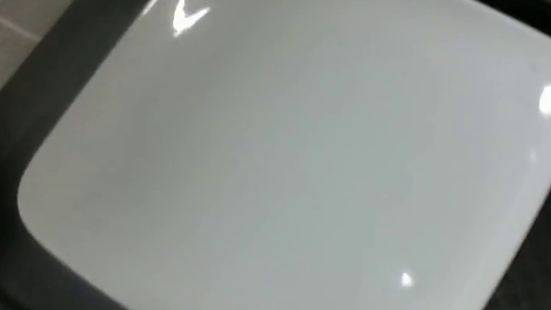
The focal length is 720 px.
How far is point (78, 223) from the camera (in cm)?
38.2
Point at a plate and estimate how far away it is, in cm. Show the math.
Location: (292, 195)
Endpoints: (117, 43), (504, 272)
Apparent size = sqrt((504 - 117)^2 + (272 - 43)^2) = 450 px
Actual size ≈ 24.3 cm
Depth = focal length * actual size / apparent size = 720 * 24.3 / 450 = 38.9 cm
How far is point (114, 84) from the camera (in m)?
0.398
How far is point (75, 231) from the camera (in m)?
0.381
